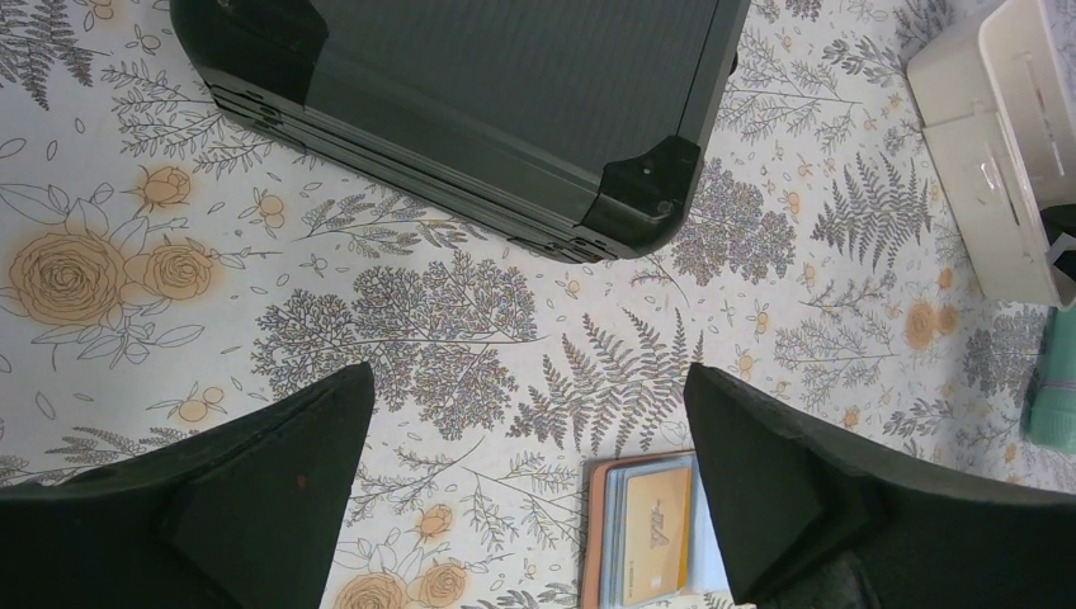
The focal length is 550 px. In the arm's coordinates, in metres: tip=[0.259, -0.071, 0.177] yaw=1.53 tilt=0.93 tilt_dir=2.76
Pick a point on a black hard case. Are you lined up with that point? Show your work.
Black hard case: pixel (524, 108)
Spot straight below the gripper: (408, 339)
Gap right in the image ≈ 0.021 m
Gap up in the image ≈ 0.095 m
Image right, in the arm's axes = (cos(yaw), sin(yaw)) = (cos(1.53), sin(1.53)) = (0.041, 0.999)
Image up, in the arm's axes = (-sin(yaw), cos(yaw)) = (-0.999, 0.041)
Move = gap right * image right + gap up * image up = 0.021 * (0.041, 0.999) + 0.095 * (-0.999, 0.041) = (-0.094, 0.025) m
New position = tip + move = (0.259, -0.071) + (-0.094, 0.025) = (0.165, -0.046) m
Length of the move = sqrt((-0.094)^2 + 0.025^2) = 0.097 m
Lined up (within 0.02 m)? 0.097 >= 0.02, so no
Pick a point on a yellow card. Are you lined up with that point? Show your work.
Yellow card: pixel (659, 491)
Spot straight below the gripper: (408, 339)
Gap right in the image ≈ 0.162 m
Gap up in the image ≈ -0.103 m
Image right, in the arm's axes = (cos(yaw), sin(yaw)) = (cos(1.53), sin(1.53)) = (0.041, 0.999)
Image up, in the arm's axes = (-sin(yaw), cos(yaw)) = (-0.999, 0.041)
Move = gap right * image right + gap up * image up = 0.162 * (0.041, 0.999) + (-0.103) * (-0.999, 0.041) = (0.110, 0.158) m
New position = tip + move = (0.259, -0.071) + (0.110, 0.158) = (0.369, 0.087) m
Length of the move = sqrt(0.110^2 + 0.158^2) = 0.193 m
Lined up (within 0.02 m)? 0.193 >= 0.02, so no
